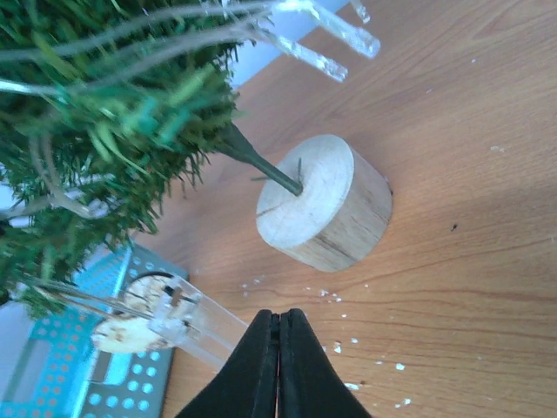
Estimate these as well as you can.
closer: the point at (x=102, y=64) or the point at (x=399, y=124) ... The point at (x=102, y=64).
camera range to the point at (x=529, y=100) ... 8 inches.
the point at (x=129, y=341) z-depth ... 9 inches.
